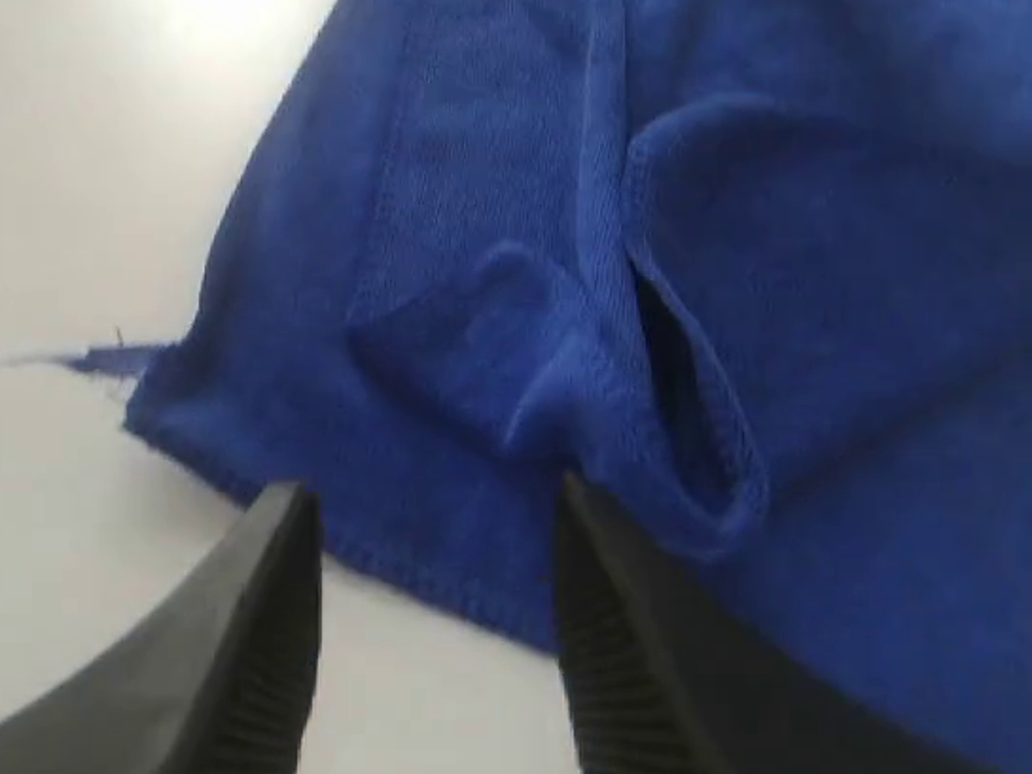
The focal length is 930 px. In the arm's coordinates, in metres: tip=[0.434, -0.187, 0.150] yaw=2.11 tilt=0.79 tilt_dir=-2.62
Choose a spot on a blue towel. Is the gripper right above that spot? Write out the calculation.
Blue towel: pixel (635, 188)
Where the gripper would land: (417, 638)
Offset right in the image: about 0.064 m
Offset up in the image: about 0.127 m
Image right, in the arm's axes = (cos(yaw), sin(yaw)) = (cos(2.11), sin(2.11)) = (-0.513, 0.858)
Image up, in the arm's axes = (-sin(yaw), cos(yaw)) = (-0.858, -0.513)
Move = offset right * image right + offset up * image up = 0.064 * (-0.513, 0.858) + 0.127 * (-0.858, -0.513) = (-0.142, -0.010) m
Target = tip + move = (0.434, -0.187) + (-0.142, -0.010) = (0.292, -0.197) m
Length of the move = sqrt((-0.142)^2 + (-0.010)^2) = 0.142 m
Lined up (within 0.02 m)? 0.142 >= 0.02, so no
